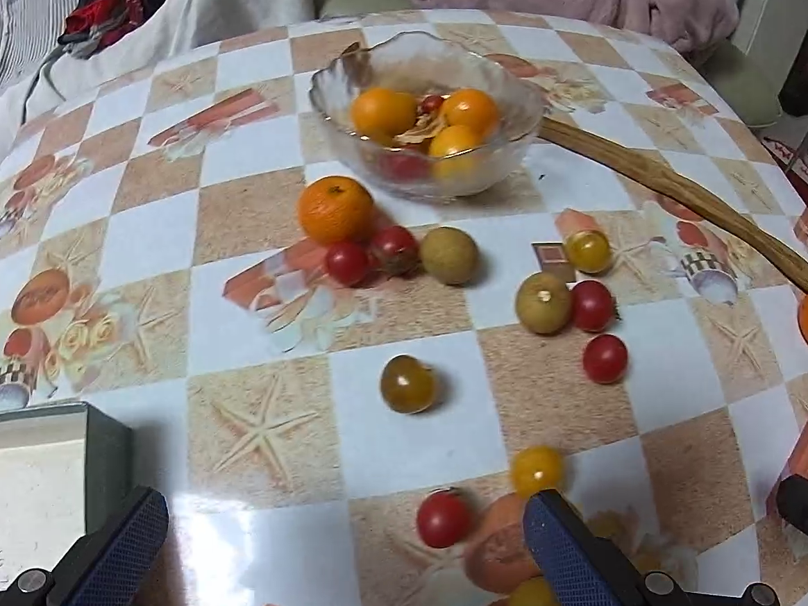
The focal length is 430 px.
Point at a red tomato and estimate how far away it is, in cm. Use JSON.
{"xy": [444, 514], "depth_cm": 14.0}
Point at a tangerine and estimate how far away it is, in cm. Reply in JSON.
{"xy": [382, 113], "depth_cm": 21.1}
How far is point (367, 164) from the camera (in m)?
0.192
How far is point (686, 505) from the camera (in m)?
0.140
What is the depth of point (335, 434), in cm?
17.3
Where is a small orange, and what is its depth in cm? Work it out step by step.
Position in the image: (337, 207)
Opposite edges: (298, 216), (373, 202)
Apparent span = sqrt((373 - 298)^2 + (216 - 202)^2) = 76 px
True span: about 3.6 cm
Distance from the camera = focal length * true span / apparent span = 430 * 3.6 / 76 = 20.4 cm
